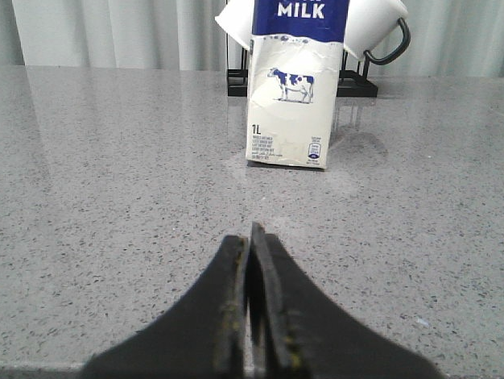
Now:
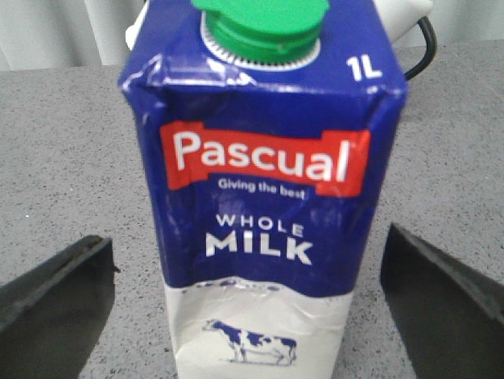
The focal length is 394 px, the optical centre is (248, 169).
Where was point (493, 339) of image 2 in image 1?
on the gripper
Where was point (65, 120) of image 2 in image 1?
[157, 87]
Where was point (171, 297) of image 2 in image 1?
[257, 43]
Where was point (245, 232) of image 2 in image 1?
[296, 3]
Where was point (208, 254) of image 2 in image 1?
[278, 15]
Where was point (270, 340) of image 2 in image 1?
[301, 79]
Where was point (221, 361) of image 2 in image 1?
[274, 101]
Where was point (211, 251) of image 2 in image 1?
[280, 13]
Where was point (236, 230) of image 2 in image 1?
[292, 2]
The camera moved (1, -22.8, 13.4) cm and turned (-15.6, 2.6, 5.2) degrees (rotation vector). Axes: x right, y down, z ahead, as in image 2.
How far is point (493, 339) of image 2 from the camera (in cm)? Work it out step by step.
Match in image 1: it moves with the camera, so can't triangulate
Depth by eye ≈ 6.4 cm
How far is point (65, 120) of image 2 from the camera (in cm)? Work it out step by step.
Match in image 1: (157, 87)
Lens distortion: small
With the camera's turn undone = (157, 87) rotated by (15.6, -2.6, -5.2) degrees = (115, -26)
Disparity in y = -26 - 120 = -146 px
Pixels from centre = -26 - 169 = -195 px
Depth = (focal length · move down - pixels from centre · move ahead) / disparity = (394 · (-22.8) - (-195) · 13.4) / (-146) = (-8983.2 - (-2613)) / (-146) = -6370.2 / (-146) = 43.6 cm
